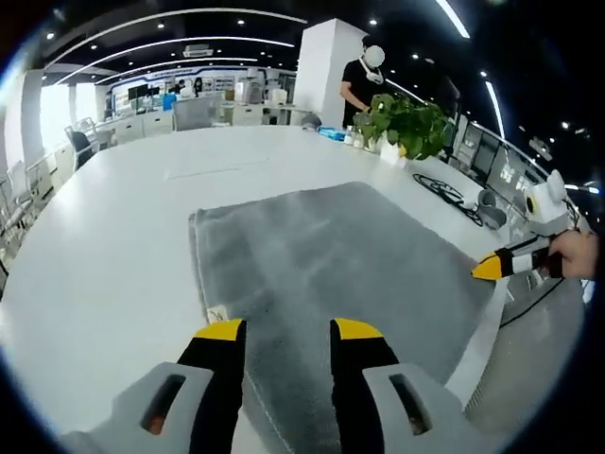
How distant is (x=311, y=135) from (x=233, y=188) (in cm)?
64.1

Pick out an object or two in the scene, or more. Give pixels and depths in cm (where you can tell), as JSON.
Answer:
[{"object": "potted plant", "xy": [406, 117], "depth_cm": 55.4}, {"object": "person", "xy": [363, 80], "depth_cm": 122.0}, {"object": "small label", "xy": [216, 315], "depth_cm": 15.9}, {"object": "grey towel", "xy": [340, 255], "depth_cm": 24.6}, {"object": "broad white table", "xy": [104, 246]}]

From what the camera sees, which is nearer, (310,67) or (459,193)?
(459,193)

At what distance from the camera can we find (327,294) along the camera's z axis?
0.647 ft

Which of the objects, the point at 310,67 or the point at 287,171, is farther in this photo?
the point at 310,67

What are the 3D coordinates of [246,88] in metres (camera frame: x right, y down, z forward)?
(-0.871, -2.490, 2.789)

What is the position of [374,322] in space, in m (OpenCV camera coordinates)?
(0.079, 0.091, 0.175)

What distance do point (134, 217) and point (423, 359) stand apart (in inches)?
17.04

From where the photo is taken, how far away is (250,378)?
0.395ft

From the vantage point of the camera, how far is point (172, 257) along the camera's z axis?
20.4cm

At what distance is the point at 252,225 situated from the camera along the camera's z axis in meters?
0.269

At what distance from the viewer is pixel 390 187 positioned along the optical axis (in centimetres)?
48.1

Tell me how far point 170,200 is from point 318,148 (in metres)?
0.533

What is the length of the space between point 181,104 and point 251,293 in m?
2.495

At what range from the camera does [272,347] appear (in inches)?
5.73

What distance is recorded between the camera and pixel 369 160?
0.668 metres

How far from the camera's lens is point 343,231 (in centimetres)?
28.8

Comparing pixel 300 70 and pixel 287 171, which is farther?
pixel 300 70
